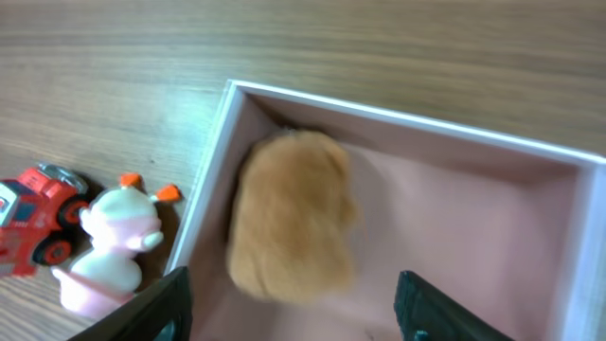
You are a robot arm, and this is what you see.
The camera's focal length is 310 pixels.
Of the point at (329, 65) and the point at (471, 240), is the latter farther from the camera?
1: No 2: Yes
1
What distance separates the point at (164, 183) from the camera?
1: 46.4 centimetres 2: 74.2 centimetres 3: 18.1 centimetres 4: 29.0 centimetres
4
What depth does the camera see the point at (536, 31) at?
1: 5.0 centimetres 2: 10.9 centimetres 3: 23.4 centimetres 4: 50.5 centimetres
3
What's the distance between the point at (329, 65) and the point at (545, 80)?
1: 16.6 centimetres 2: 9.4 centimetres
1
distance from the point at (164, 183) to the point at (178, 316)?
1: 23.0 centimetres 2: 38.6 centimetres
1
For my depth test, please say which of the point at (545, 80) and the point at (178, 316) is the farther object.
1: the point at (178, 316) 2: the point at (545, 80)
2
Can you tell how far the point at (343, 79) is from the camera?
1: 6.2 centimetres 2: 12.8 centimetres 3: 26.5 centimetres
3
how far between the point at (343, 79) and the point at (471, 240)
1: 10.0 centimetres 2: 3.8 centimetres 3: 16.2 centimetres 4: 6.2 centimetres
3
